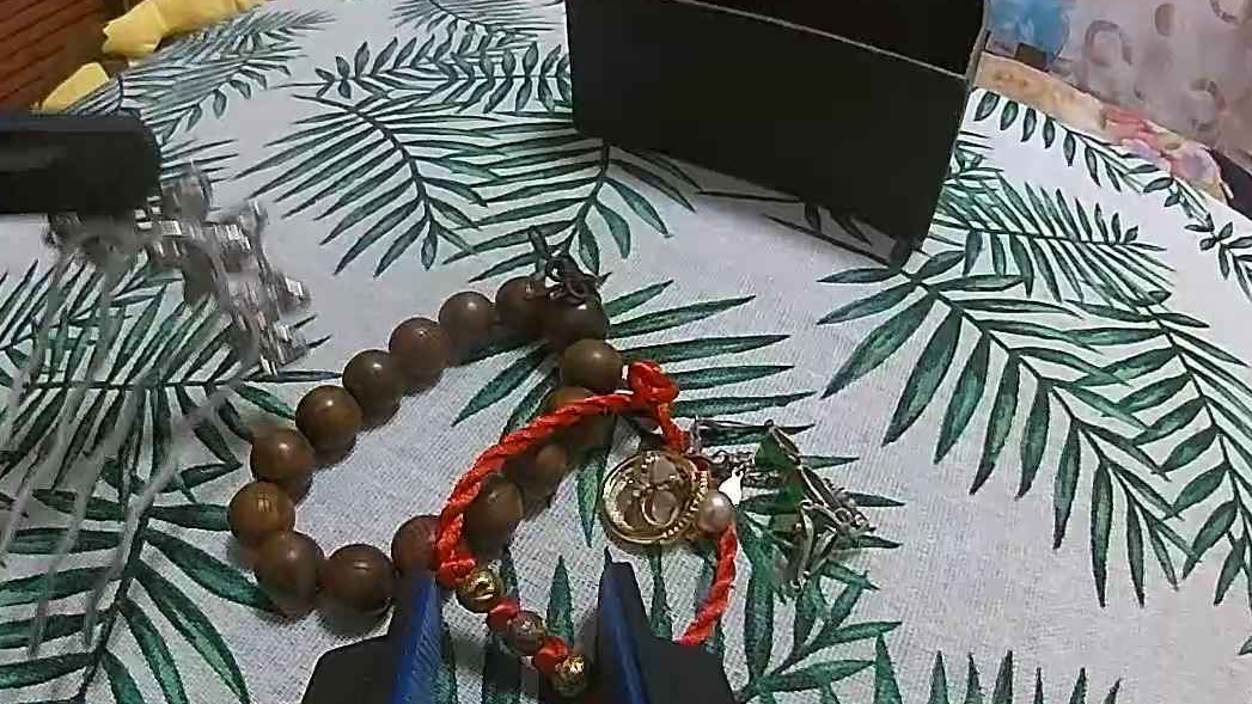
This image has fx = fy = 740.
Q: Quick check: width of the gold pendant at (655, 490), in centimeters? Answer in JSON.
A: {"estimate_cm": 2.0}
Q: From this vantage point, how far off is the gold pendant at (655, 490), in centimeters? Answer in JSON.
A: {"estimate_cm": 14.3}
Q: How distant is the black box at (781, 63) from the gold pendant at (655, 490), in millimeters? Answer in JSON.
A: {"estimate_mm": 131}
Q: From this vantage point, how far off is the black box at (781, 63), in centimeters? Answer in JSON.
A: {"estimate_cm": 18.5}
